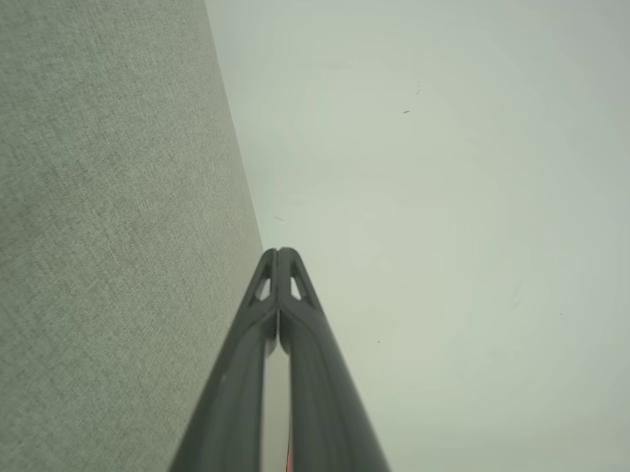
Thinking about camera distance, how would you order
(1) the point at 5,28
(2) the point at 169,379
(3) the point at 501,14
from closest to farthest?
(1) the point at 5,28, (2) the point at 169,379, (3) the point at 501,14

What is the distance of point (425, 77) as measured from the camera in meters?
0.492

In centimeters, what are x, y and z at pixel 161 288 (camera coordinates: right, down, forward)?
(-11.2, 3.8, 22.2)

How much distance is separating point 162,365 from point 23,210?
142mm

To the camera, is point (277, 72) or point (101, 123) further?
point (277, 72)

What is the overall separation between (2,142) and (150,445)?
0.199 m

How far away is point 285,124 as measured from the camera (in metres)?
0.518

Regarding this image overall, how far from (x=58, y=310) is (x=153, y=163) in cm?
12.7

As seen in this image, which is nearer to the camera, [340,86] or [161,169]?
[161,169]

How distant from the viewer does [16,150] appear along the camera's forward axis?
124mm

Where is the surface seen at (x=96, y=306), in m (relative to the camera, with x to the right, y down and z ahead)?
(-0.120, 0.039, 0.161)

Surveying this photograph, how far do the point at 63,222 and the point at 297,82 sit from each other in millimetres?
438

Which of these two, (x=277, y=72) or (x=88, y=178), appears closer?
(x=88, y=178)

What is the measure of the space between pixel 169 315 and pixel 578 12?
626 mm

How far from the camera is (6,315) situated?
114 mm

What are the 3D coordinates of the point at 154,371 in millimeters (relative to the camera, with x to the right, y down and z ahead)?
(-111, 94, 205)

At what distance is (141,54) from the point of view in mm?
227

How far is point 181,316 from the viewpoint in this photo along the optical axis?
24.7 centimetres

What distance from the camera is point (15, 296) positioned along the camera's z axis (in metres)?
0.118

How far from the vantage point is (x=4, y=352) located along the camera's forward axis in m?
0.112

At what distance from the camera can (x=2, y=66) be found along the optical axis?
0.119m

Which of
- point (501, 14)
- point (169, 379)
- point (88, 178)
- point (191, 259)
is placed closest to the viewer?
point (88, 178)

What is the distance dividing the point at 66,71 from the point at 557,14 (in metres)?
0.583
